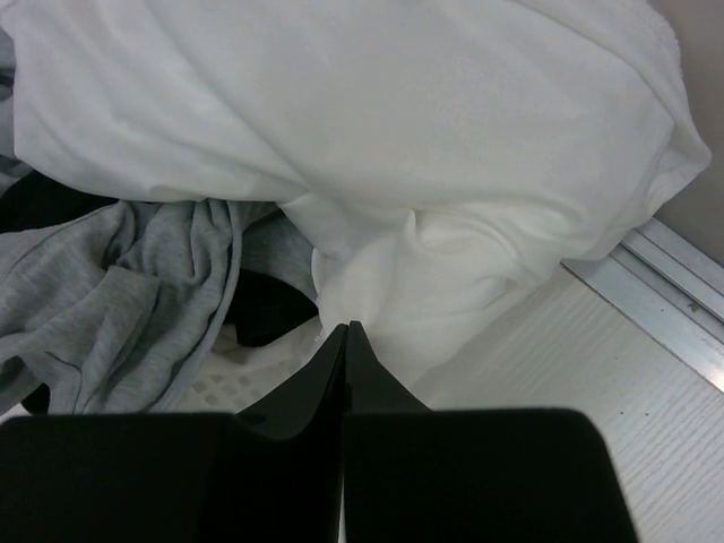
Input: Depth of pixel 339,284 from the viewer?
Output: approximately 19.8 cm
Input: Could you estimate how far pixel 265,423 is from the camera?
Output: approximately 7.2 cm
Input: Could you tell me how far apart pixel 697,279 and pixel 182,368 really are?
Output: approximately 25.5 cm
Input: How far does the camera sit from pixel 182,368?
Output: approximately 19.5 cm
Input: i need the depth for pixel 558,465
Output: approximately 3.1 cm
